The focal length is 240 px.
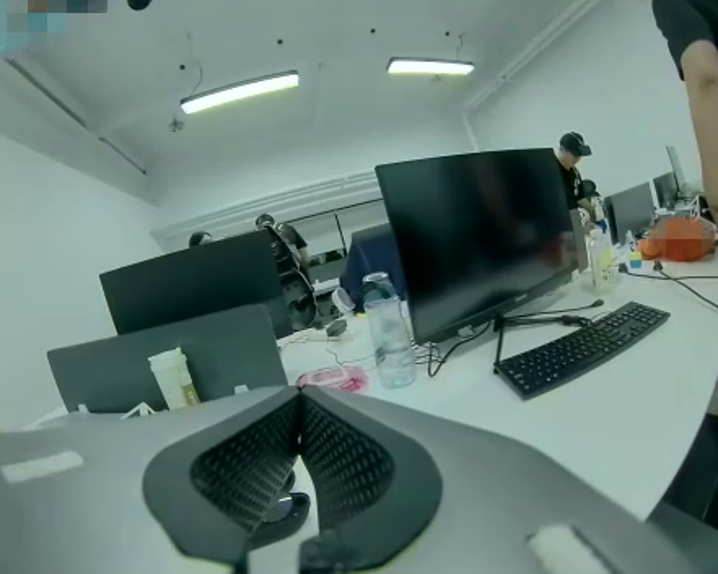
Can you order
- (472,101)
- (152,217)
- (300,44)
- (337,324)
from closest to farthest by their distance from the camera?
(337,324)
(300,44)
(152,217)
(472,101)

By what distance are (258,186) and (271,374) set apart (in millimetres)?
3027

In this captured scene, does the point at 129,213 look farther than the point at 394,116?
No

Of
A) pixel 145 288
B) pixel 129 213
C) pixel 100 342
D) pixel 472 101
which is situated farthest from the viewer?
pixel 472 101

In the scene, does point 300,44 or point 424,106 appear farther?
point 424,106

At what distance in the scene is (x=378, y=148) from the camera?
317.9 centimetres

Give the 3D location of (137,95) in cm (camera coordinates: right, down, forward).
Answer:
(-224.8, -206.6, 147.3)

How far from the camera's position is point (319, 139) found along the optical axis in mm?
3040

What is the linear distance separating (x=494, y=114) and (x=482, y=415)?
3.794 metres

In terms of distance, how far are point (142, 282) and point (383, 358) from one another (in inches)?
29.50

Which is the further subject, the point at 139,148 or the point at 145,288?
the point at 139,148

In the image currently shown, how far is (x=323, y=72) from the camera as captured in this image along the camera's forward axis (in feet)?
7.395

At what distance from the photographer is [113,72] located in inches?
42.16

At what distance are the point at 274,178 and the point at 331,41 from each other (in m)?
1.803

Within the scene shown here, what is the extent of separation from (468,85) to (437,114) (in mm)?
644

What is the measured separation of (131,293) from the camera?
0.577 m

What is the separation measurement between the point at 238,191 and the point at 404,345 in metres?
3.207

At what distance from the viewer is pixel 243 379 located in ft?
1.869

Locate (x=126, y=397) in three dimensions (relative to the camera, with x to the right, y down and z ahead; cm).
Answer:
(-65.4, 34.9, 48.9)

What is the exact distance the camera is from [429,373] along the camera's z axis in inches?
21.74

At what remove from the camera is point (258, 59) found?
1.792 metres

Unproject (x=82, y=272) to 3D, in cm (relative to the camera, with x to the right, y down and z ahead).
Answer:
(-223.4, -7.3, 122.8)

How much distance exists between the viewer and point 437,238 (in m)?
0.492
